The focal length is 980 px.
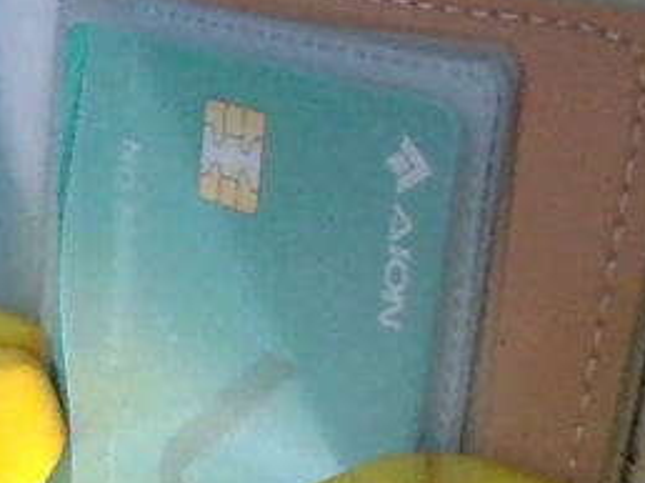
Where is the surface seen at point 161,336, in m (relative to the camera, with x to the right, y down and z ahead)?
(-0.018, 0.011, 0.118)

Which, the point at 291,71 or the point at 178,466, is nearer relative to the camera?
the point at 291,71

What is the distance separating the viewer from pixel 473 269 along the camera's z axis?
0.293ft

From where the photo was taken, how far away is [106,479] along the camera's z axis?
131mm

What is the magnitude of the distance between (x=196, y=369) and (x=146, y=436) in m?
0.01

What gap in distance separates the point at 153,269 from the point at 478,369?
44mm

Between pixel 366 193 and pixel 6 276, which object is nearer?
pixel 366 193

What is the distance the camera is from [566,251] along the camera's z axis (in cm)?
8.4

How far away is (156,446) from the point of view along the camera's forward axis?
123 mm

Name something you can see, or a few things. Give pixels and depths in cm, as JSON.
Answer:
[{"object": "teal card", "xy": [293, 259], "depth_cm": 10.3}, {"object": "tan cover", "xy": [581, 233], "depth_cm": 8.3}]

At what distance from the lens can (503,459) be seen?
0.300 feet

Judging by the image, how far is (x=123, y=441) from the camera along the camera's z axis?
0.13 metres

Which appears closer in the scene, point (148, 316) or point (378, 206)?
point (378, 206)

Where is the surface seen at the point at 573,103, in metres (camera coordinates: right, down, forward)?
(0.022, -0.012, 0.082)

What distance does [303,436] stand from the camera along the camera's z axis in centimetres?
10.6

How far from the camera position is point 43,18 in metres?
0.14

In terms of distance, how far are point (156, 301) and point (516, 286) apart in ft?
0.16

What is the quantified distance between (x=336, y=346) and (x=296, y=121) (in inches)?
0.91
